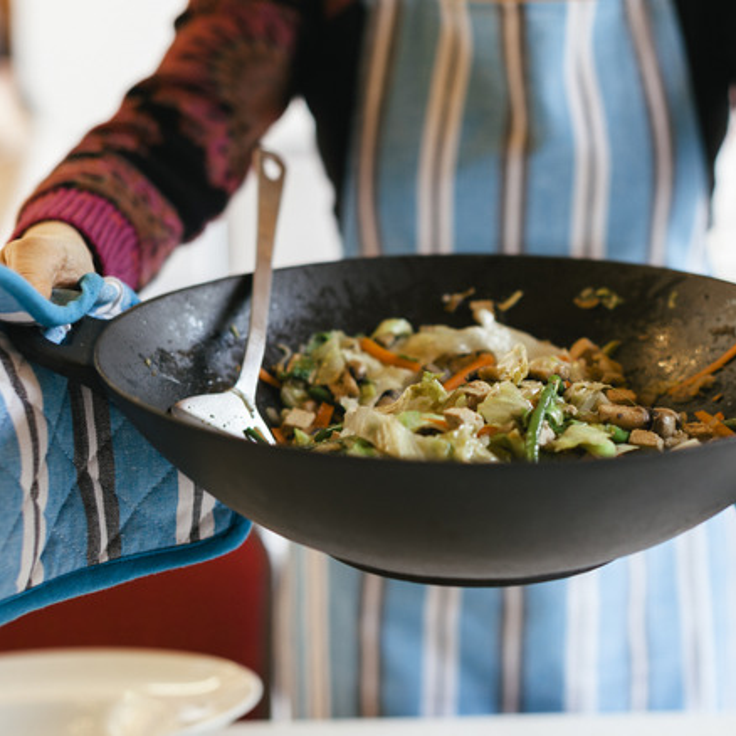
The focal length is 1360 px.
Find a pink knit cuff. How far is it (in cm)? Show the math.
Position in the image: (91, 227)
Edges: (36, 197), (138, 259)
Apparent size = √((138 - 36)² + (259 - 197)²) = 119 px
Physical size ≈ 7.0 cm
Depth = focal length × physical size / apparent size = 1360 × 7.0 / 119 = 80.0 cm
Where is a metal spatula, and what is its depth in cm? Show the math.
Position in the image: (246, 387)
Edges: (226, 431), (276, 155)
Apparent size = √((276 - 226)² + (431 - 155)²) = 280 px
Physical size ≈ 14.2 cm
Depth = focal length × physical size / apparent size = 1360 × 14.2 / 280 = 69.0 cm
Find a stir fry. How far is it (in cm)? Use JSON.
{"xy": [473, 399], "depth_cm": 66.4}
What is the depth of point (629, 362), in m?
0.776
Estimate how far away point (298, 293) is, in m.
0.782
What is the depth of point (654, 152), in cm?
106.3
